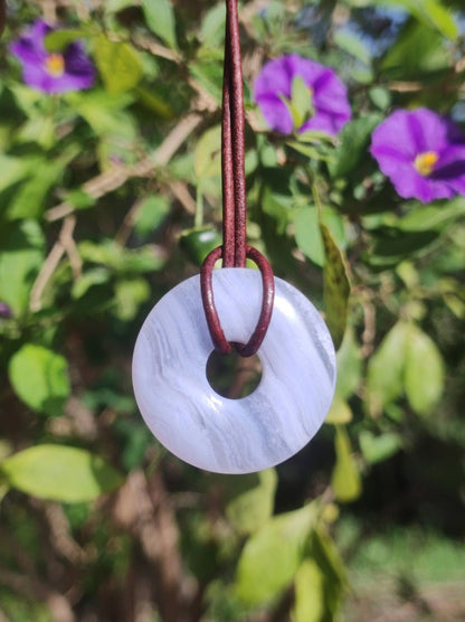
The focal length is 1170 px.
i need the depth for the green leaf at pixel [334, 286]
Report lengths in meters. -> 0.275 m.
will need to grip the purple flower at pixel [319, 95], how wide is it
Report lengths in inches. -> 1.1 in.
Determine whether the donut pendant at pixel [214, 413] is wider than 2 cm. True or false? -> True.
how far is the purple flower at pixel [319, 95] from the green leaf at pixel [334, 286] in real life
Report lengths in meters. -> 0.069 m.
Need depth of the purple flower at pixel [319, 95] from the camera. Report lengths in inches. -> 12.6 in.
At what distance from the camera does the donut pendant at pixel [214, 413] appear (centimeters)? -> 24.6 cm.
